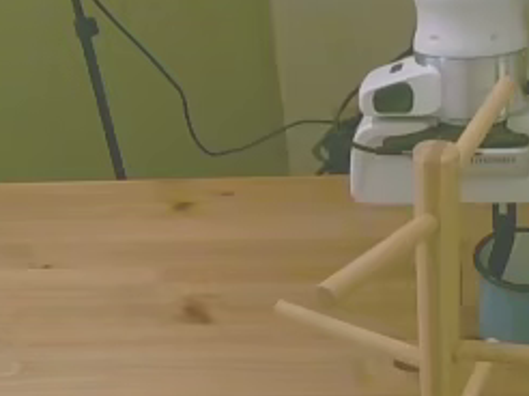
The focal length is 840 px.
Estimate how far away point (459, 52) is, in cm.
60.6
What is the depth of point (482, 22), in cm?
59.9
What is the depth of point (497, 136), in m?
0.658
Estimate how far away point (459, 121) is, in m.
0.641
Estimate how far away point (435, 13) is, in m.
0.606
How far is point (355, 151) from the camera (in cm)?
66.8
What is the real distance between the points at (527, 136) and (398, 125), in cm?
10.1
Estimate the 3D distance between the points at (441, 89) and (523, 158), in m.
0.091
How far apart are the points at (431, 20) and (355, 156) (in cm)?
12.3
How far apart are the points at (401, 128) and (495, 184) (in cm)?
8.9
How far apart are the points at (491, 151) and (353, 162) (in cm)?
10.9
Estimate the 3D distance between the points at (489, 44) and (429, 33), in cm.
4.5
